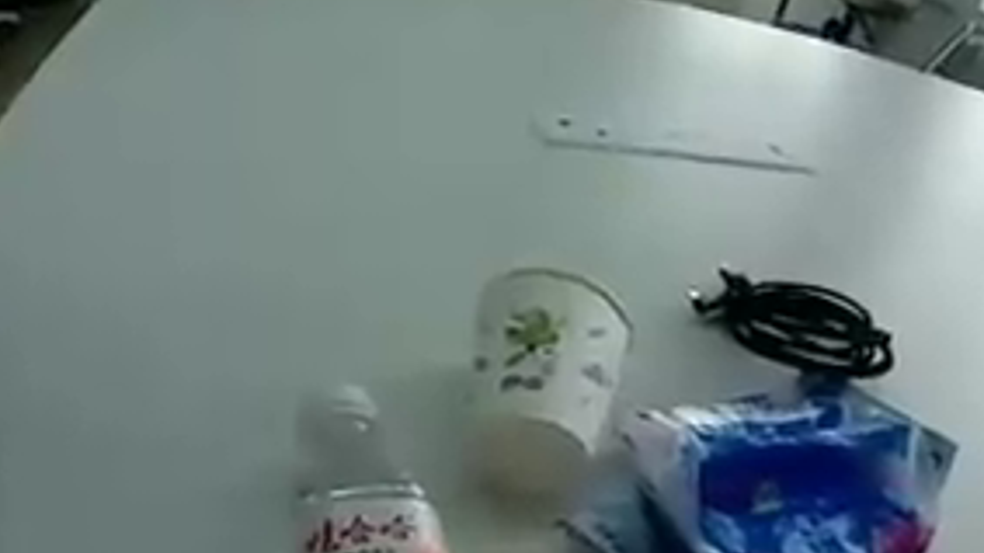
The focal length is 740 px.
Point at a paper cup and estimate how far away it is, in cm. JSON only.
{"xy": [547, 363], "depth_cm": 29.0}
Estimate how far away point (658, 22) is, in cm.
104.8
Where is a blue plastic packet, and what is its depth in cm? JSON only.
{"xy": [777, 523], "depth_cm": 29.3}
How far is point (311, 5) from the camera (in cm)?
73.8
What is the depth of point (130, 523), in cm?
22.9
